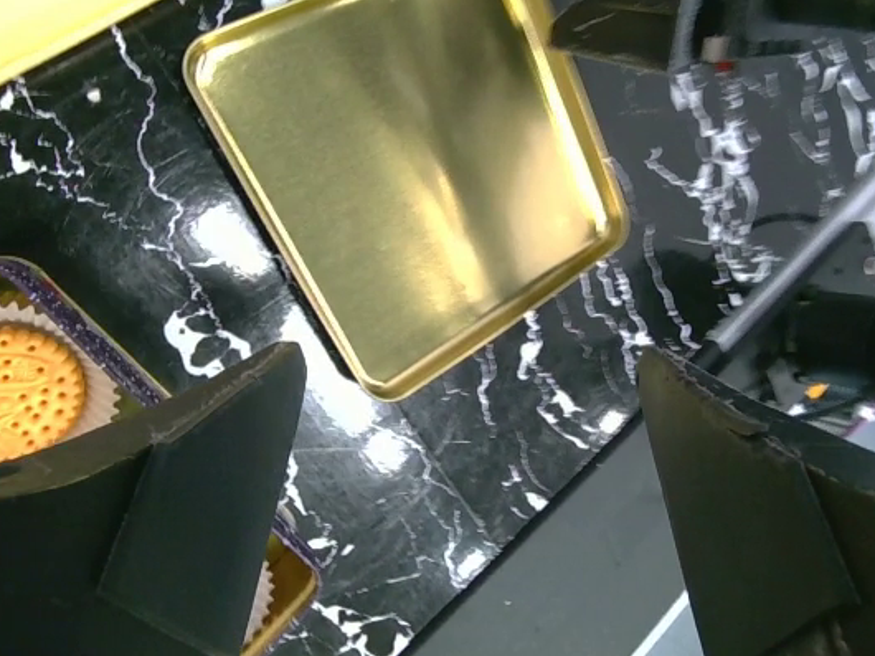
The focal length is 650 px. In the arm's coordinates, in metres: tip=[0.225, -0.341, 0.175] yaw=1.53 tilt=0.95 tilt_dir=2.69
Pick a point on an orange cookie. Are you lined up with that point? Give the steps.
Orange cookie: pixel (17, 384)
Going straight down, the gripper lands at: (298, 317)
Offset right in the image ≈ -0.104 m
Offset up in the image ≈ -0.020 m
Image right, in the arm's axes = (cos(yaw), sin(yaw)) = (cos(1.53), sin(1.53)) = (0.041, 0.999)
Image up, in the arm's axes = (-sin(yaw), cos(yaw)) = (-0.999, 0.041)
Move = offset right × image right + offset up × image up = -0.104 × (0.041, 0.999) + (-0.020) × (-0.999, 0.041) = (0.016, -0.105) m
Goal = tip + move = (0.225, -0.341) + (0.016, -0.105) = (0.241, -0.446) m
Length of the move = √(0.016² + (-0.105)²) = 0.106 m
Lined up (within 0.02 m)? 0.106 ≥ 0.02, so no
